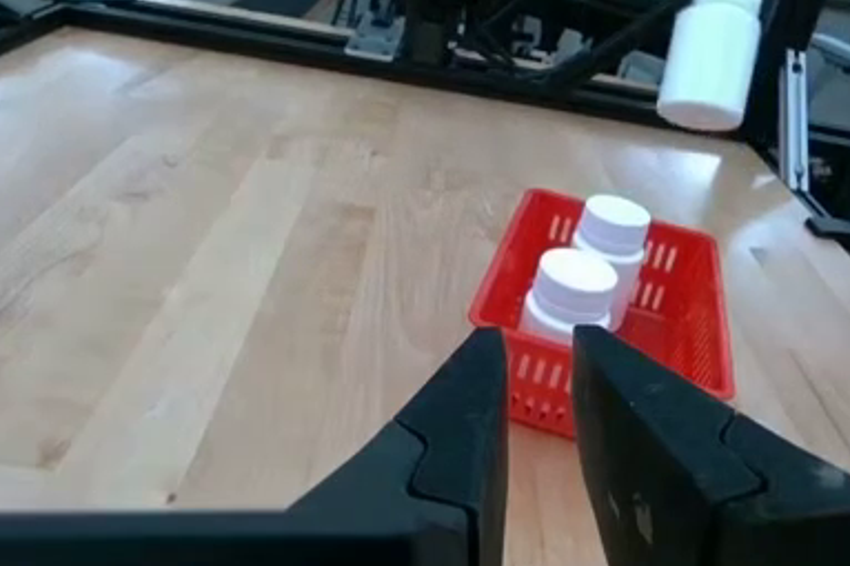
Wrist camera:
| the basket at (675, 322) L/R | Right. |
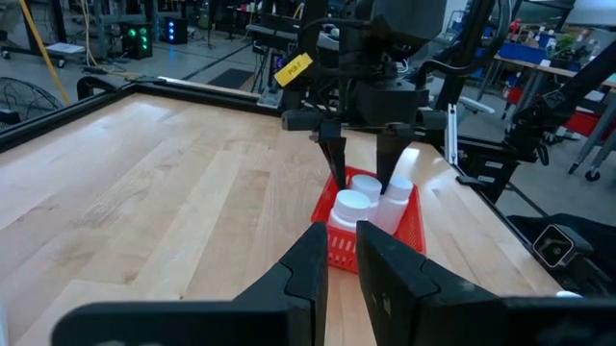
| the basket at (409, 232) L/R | Right. |
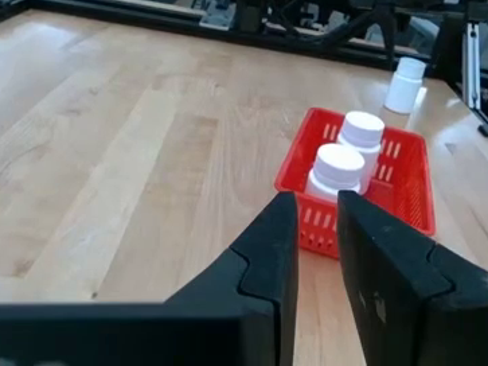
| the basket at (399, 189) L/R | Right. |
